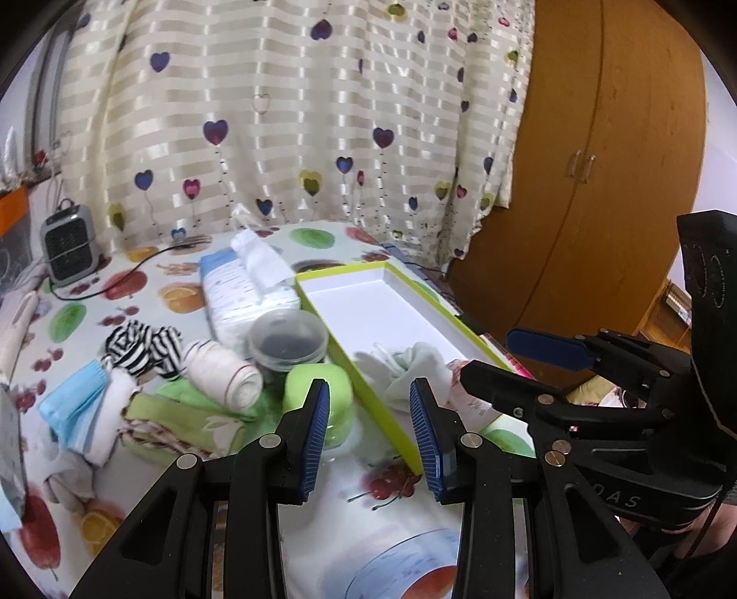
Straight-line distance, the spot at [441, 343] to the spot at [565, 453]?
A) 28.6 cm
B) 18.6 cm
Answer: A)
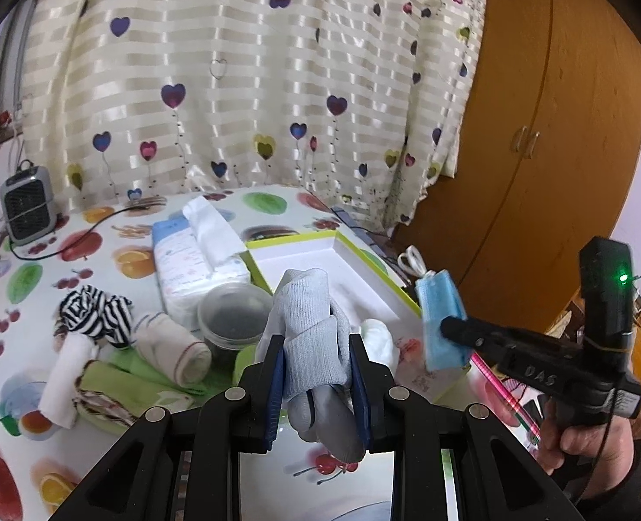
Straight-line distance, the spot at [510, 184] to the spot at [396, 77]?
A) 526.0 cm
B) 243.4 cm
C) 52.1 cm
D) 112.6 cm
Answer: C)
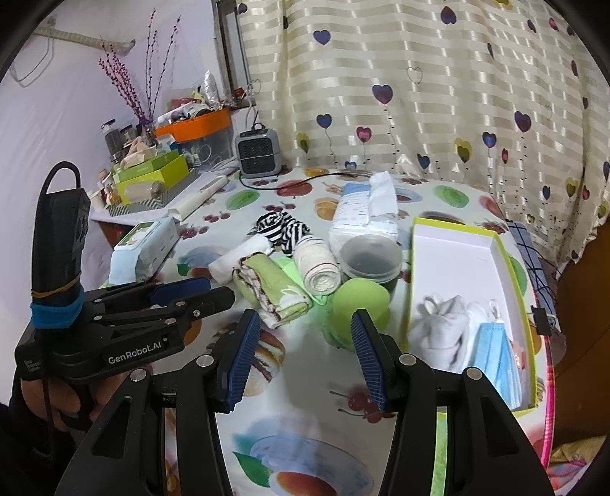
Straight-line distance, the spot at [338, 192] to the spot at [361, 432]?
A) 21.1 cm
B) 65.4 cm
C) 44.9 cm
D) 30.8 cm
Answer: C)
